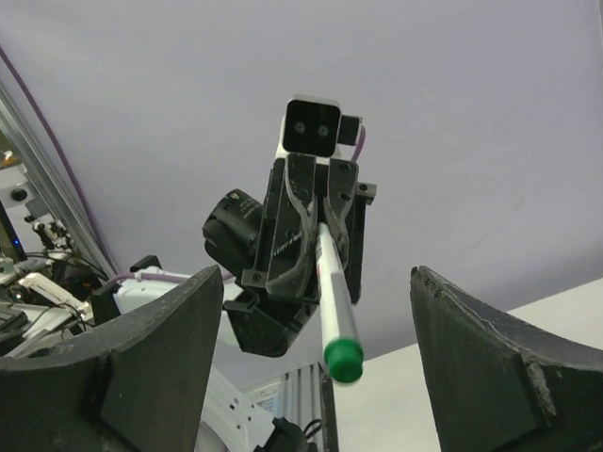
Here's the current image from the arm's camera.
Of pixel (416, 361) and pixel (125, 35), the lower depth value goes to pixel (125, 35).
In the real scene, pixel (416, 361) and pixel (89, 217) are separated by 27.1 inches, point to point.
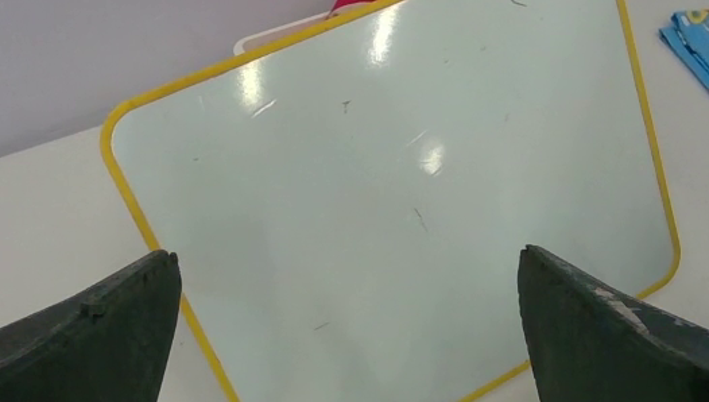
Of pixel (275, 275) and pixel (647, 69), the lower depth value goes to pixel (275, 275).
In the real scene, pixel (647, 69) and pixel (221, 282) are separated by 21.9 inches, point to point.
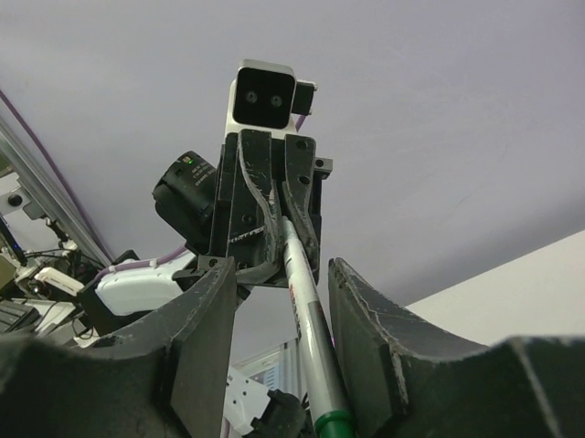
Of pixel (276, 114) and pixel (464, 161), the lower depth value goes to pixel (276, 114).
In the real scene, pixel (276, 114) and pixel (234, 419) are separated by 17.5 inches, point to point.
